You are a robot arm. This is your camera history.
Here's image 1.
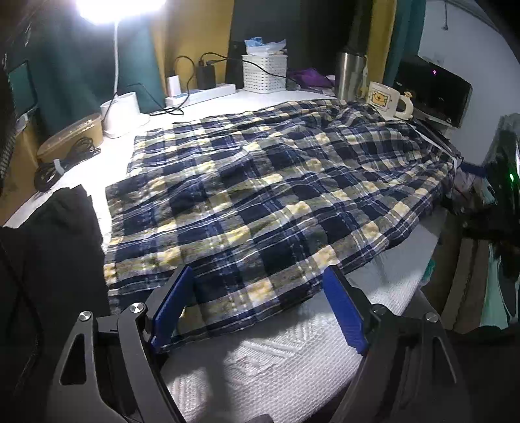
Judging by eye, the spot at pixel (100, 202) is 18.1cm from the camera.
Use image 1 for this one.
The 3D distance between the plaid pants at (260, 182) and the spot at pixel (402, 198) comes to 14.0cm.
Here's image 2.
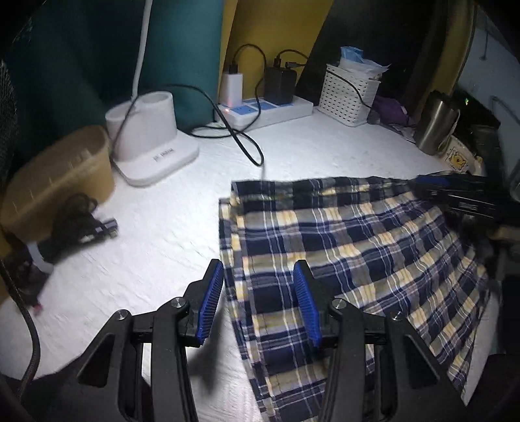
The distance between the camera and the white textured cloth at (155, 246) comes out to 15.2cm.
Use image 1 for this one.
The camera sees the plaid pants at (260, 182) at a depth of 16.8cm.
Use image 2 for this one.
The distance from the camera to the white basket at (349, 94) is 30.7cm.
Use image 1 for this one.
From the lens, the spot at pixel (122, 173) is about 22.0cm away.
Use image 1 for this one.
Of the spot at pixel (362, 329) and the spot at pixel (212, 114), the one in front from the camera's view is the spot at pixel (362, 329).
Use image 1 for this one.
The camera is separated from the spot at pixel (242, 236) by 13.4cm.
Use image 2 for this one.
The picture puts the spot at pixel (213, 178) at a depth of 21.3cm.
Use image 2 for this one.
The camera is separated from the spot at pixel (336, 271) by 14.7cm.
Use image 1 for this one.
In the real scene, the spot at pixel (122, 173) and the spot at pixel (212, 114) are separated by 22.7cm, point to point.
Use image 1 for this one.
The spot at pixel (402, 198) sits 15.8cm from the camera.
